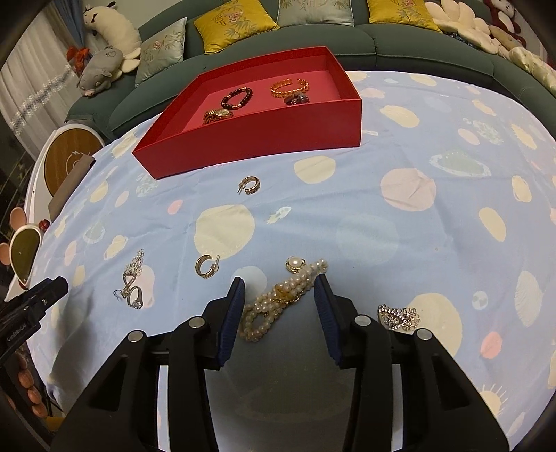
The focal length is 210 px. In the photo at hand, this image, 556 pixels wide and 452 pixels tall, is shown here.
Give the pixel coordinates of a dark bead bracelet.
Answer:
(237, 97)

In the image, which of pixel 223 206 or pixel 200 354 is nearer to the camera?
pixel 200 354

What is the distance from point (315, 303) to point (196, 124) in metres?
0.294

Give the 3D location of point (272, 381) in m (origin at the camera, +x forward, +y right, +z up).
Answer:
(0.099, -0.003, -0.090)

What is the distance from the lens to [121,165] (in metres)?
0.301

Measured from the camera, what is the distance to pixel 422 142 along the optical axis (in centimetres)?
16.4

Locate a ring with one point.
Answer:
(137, 303)

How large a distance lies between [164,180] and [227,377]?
0.714 ft

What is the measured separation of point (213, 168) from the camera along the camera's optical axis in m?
0.209

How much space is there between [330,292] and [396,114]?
215mm

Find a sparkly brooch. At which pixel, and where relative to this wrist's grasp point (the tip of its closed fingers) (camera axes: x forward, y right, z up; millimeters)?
(400, 316), offset (-28, 69, -16)

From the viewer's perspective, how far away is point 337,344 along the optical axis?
0.070 meters

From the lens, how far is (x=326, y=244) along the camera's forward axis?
137mm

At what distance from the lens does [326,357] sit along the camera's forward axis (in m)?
0.101

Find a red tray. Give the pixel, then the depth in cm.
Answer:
(264,139), 18.0 cm

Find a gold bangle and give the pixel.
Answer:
[289,87]

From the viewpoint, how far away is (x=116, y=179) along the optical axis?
276mm

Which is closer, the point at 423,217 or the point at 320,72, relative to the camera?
the point at 423,217

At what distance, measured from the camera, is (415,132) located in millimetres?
174

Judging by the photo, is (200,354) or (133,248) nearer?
(200,354)

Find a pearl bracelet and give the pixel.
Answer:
[278,303]

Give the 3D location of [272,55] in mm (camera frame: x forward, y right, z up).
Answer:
(282, -9, 293)

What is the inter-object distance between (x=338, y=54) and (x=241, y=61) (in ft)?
1.818
